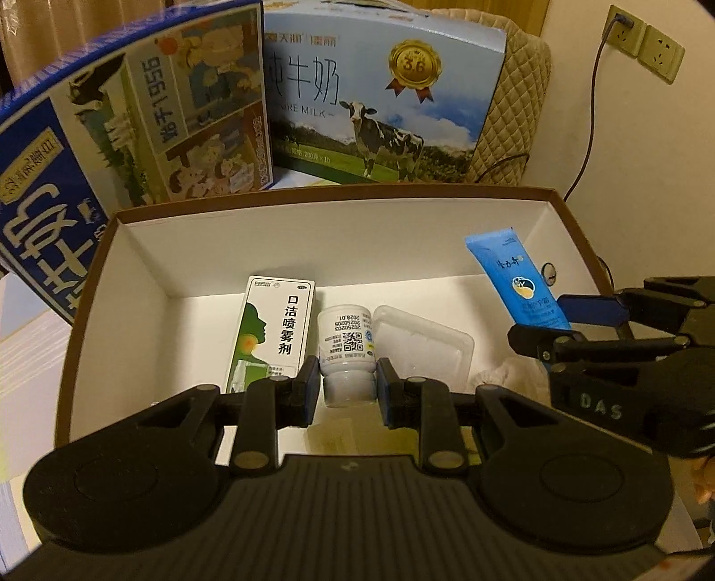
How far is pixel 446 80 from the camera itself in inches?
9.31

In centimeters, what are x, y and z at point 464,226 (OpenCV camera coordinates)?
(9.1, -4.5, 25.0)

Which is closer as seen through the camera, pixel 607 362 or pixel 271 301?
pixel 607 362

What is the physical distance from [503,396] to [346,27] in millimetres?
298

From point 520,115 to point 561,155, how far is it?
15.2 cm

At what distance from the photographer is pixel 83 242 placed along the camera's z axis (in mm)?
204

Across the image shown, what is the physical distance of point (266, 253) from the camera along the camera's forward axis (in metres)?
0.251

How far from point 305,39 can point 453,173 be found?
0.645ft

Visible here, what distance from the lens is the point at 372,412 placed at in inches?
9.17

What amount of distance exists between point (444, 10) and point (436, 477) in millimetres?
543

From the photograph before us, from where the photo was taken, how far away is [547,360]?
0.485 ft

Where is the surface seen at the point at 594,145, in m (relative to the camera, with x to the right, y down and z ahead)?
(0.519, -0.292, 0.519)

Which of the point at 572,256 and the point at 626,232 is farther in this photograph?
the point at 626,232

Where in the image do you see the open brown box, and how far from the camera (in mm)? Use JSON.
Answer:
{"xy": [312, 191], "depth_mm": 209}

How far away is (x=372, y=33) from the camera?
0.743 feet

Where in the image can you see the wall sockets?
(645,43)

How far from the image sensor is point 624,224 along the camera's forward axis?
0.528 m

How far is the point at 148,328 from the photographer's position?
0.778 feet

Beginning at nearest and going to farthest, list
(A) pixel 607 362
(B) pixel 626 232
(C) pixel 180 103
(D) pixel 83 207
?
(A) pixel 607 362
(D) pixel 83 207
(C) pixel 180 103
(B) pixel 626 232
